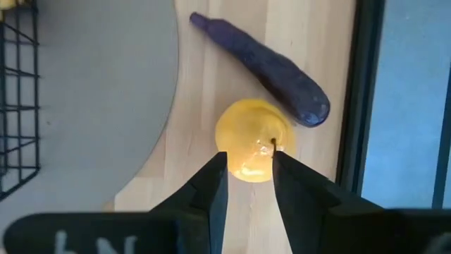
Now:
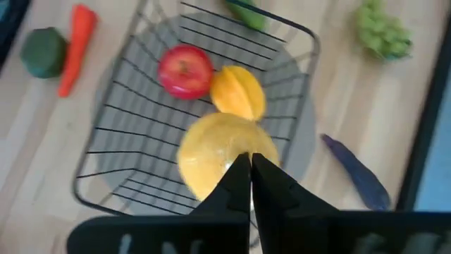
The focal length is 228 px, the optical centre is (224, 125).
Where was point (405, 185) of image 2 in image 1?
[355, 70]
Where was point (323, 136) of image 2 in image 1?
[191, 16]
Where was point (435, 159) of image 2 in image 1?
[397, 13]
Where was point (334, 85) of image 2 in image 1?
out of view
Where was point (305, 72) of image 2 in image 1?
out of view
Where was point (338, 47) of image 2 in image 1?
out of view
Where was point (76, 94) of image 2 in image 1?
out of view
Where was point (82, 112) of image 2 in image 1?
out of view
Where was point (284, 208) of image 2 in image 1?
on the gripper
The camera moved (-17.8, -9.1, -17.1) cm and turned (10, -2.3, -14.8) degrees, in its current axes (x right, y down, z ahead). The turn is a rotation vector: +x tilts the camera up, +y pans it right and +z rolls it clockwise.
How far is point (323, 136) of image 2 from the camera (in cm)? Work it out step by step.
Same point in image 1: (191, 16)
Lens distortion: small
Corrected for the turn = (191, 16) rotated by (-10, 2.3, 14.8) degrees = (224, 58)
Shift in x = 224 - 323 = -99 px
Pixels from centre = 224 - 224 = 0 px
Depth = (focal length × move right - pixels from centre × move ahead) / shift = (228 × (-17.8) - 0 × (-17.1)) / (-99) = (-4058.4 - 0) / (-99) = -4058.4 / (-99) = 41.0 cm
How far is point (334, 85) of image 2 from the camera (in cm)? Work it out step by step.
Same point in image 1: out of view, so can't triangulate
Estimated depth ≈ 41.7 cm
